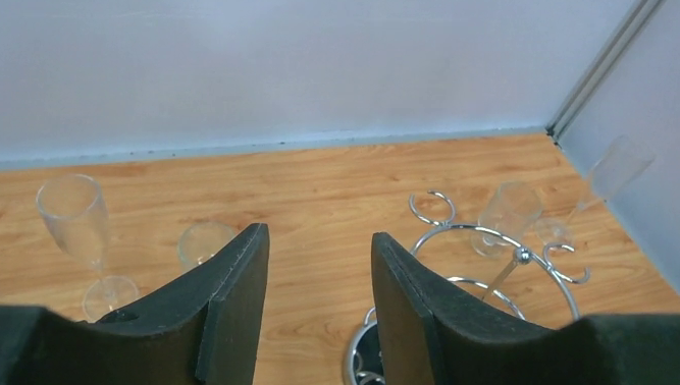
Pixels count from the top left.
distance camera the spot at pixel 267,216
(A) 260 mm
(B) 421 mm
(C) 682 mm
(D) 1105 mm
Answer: C
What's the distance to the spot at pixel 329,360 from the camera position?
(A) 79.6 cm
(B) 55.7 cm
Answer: B
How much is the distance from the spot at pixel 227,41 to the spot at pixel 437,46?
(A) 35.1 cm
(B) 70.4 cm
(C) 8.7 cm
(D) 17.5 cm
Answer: A
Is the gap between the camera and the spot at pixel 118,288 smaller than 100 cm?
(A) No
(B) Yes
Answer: B
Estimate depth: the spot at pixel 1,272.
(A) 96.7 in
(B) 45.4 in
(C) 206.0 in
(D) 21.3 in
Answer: D
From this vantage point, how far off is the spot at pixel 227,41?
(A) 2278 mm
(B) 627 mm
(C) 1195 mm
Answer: B
